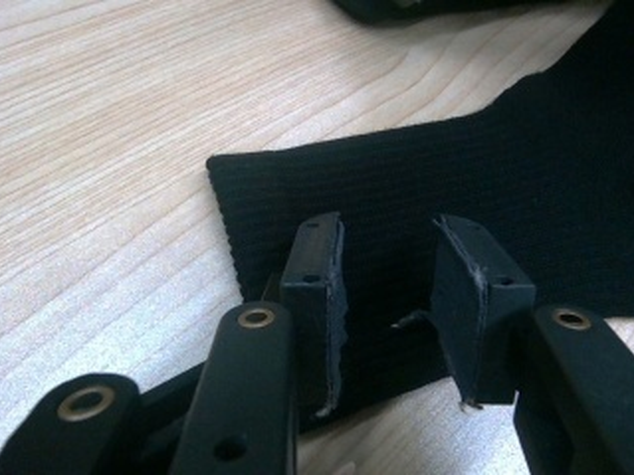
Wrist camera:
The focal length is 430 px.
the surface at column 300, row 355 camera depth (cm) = 7.2
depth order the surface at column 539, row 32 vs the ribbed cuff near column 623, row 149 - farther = surface at column 539, row 32
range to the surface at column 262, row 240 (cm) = 10.4
